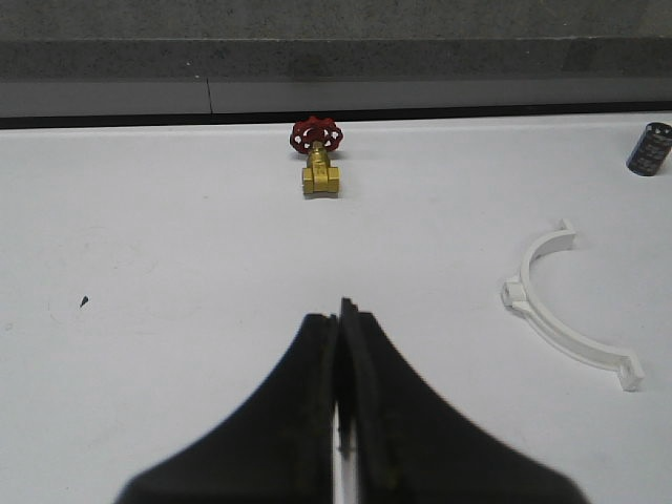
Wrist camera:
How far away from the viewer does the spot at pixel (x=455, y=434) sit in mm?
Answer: 71
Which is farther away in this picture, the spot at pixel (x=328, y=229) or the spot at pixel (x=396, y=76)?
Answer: spot at pixel (x=396, y=76)
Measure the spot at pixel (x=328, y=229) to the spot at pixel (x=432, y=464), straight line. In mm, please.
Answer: 394
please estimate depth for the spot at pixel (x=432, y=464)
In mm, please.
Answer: 63
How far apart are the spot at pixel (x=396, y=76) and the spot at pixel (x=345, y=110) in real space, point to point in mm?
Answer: 68
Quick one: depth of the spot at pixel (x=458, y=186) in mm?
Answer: 501
